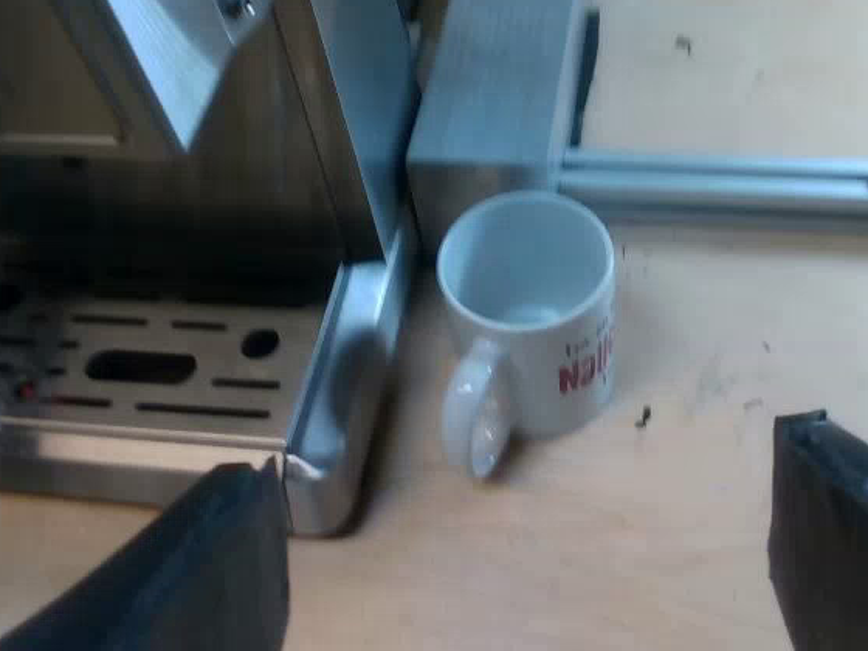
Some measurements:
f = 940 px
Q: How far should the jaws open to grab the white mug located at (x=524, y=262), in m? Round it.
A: Around 0.07 metres
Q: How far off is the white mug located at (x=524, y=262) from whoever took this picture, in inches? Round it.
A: Around 19 inches
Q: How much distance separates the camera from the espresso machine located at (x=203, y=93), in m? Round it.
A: Around 0.30 metres
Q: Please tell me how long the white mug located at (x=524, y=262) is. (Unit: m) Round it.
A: Around 0.12 metres
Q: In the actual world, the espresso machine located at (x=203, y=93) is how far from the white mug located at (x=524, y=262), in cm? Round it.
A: Around 21 centimetres
